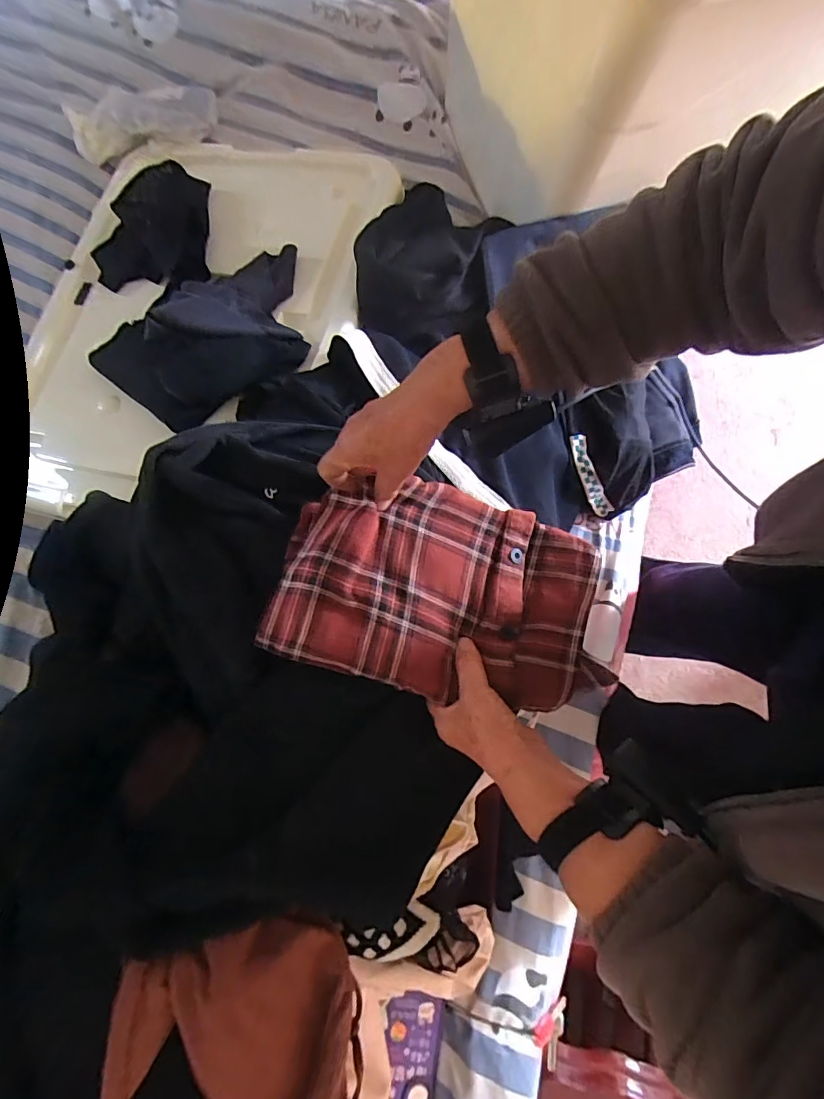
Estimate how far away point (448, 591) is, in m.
0.388
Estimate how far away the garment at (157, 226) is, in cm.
72.7
